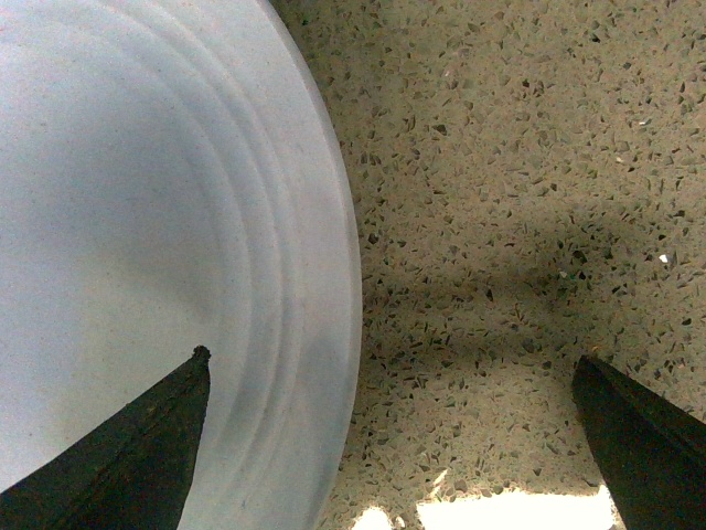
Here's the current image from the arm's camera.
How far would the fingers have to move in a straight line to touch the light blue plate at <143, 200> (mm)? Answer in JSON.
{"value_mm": 75}
